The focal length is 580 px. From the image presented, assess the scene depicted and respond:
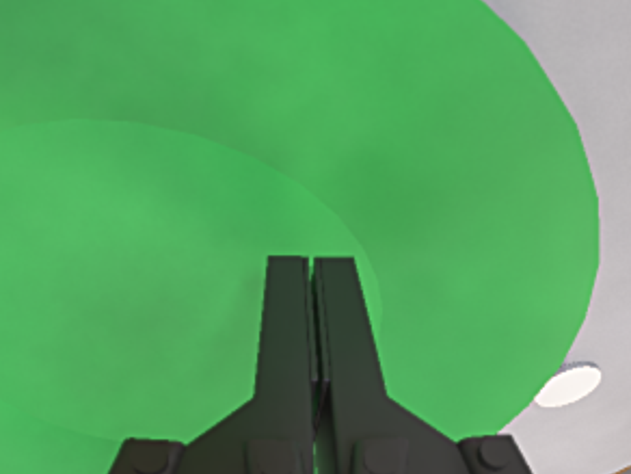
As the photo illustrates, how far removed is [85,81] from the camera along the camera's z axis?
76 mm

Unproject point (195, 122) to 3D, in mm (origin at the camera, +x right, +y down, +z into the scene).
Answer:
(-18, -17, 85)

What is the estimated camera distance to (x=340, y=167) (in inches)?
3.56

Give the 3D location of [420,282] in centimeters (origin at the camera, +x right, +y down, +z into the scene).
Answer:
(2.0, 0.9, 11.1)

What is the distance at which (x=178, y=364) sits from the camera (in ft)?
0.430

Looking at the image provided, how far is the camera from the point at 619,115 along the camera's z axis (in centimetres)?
9.6

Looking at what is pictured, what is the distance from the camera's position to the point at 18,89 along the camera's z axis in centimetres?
7.6

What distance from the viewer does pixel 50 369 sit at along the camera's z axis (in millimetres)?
131

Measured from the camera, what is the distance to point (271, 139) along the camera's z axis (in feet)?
0.286

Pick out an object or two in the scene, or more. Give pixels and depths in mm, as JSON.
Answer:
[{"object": "plate", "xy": [130, 159], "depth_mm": 90}, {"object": "coin", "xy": [569, 384], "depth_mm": 156}]

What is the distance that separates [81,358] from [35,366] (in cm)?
1.5

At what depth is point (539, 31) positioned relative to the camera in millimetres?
84
